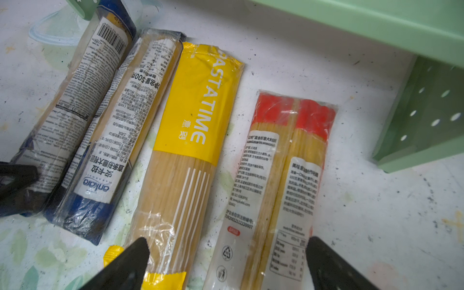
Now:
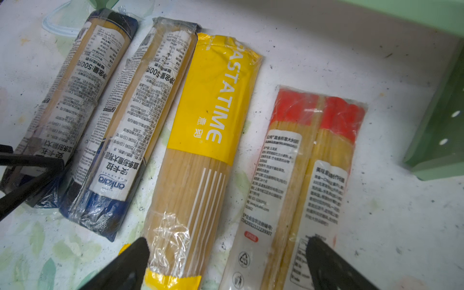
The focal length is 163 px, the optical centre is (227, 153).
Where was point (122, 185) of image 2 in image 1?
[106, 188]
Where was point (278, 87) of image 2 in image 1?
[258, 92]
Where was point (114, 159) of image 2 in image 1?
[99, 162]
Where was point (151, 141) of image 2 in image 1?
[137, 144]
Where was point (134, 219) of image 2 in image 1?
[121, 222]
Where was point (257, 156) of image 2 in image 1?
[240, 156]
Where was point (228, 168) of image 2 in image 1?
[213, 168]
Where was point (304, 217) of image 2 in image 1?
[282, 210]
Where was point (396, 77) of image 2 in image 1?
[363, 81]
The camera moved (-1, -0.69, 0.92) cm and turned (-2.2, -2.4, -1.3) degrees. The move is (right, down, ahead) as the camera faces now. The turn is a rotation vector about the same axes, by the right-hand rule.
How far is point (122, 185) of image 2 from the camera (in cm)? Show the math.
Same point in image 1: (106, 188)
Lens distortion: small
Corrected for the turn = (106, 188) rotated by (2.2, 2.4, 1.3) degrees = (116, 178)
Shift in y = 178 - 185 = -7 px, too small to triangulate
Depth by eye ~ 18.0 cm
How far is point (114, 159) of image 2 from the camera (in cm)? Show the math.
Same point in image 1: (99, 162)
Lens distortion: small
Corrected for the turn = (99, 162) rotated by (2.2, 2.4, 1.3) degrees = (110, 153)
Shift in y = 153 - 159 = -6 px, too small to triangulate
Depth by eye ~ 18.0 cm
